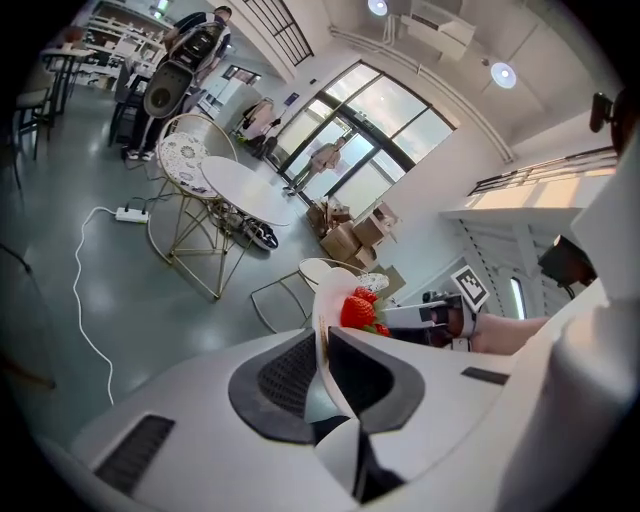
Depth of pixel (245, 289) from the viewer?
Around 40.1 inches
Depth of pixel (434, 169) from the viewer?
Around 107.3 inches
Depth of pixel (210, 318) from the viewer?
Around 27.6 inches
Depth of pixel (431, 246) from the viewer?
Around 124.2 inches
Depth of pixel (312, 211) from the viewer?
Around 132.0 inches
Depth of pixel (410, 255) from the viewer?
Around 132.1 inches
